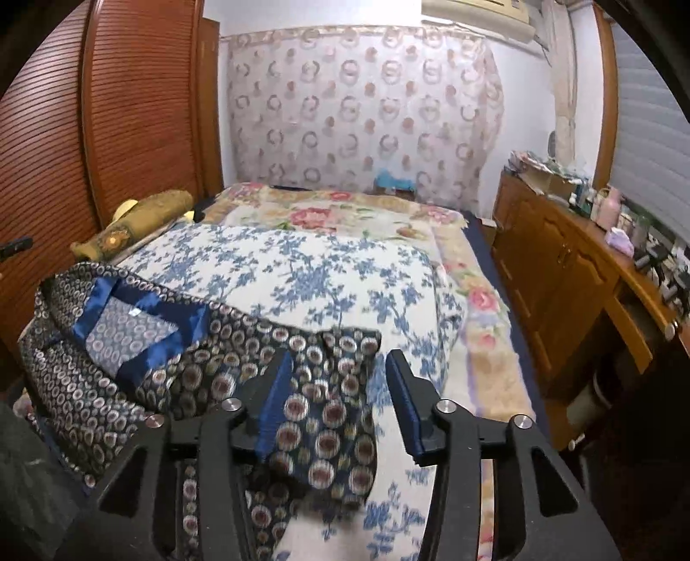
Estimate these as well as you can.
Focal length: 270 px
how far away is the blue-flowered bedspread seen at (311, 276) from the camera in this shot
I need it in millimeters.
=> 369 millimeters
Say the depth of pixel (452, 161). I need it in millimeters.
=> 1775 millimeters
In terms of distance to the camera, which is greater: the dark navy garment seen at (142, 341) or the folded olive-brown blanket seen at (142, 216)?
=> The folded olive-brown blanket
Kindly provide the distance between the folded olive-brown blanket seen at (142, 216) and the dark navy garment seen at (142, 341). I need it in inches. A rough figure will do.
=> 15 inches
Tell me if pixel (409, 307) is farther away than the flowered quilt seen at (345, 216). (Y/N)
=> N
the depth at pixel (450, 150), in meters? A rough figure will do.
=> 1.74 meters
